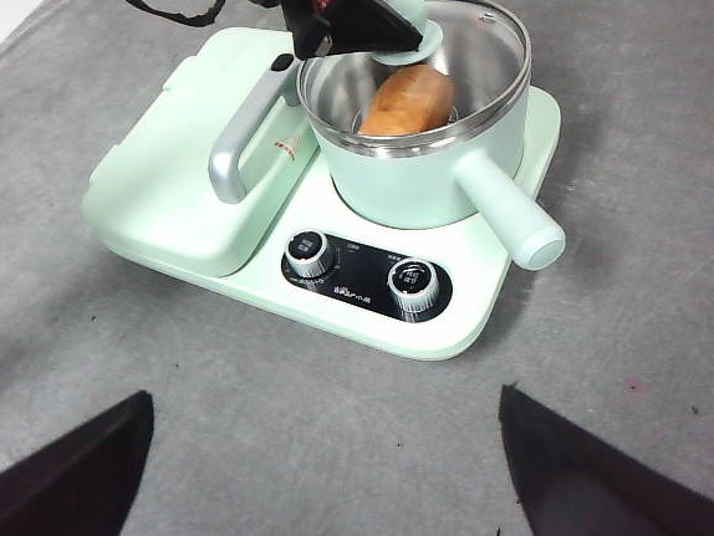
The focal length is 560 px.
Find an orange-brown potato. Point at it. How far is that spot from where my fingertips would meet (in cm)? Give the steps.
Where the fingertips would meet: pixel (330, 407), depth ≈ 12.3 cm
Orange-brown potato: pixel (413, 101), depth ≈ 37.4 cm
Ahead = object depth − fingertip depth = 37.4 − 12.3 = 25.1 cm
Right of the fingertips ≈ 5.7 cm
Down from the fingertips ≈ -14.4 cm
Total distance = √(ahead² + right² + down²) = √(25.1² + 5.7² + (-14.4)²) = 29.5 cm
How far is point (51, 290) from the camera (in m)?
0.559
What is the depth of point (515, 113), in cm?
36.5
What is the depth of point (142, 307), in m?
0.519
